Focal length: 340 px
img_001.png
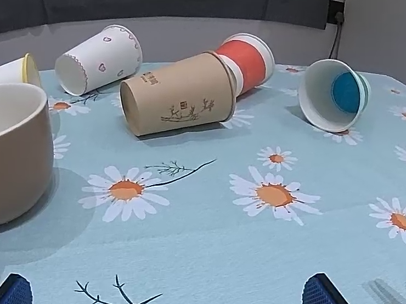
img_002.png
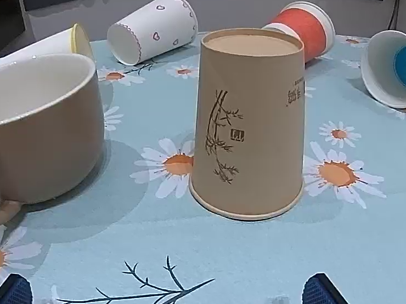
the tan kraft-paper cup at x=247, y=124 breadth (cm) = 5.5
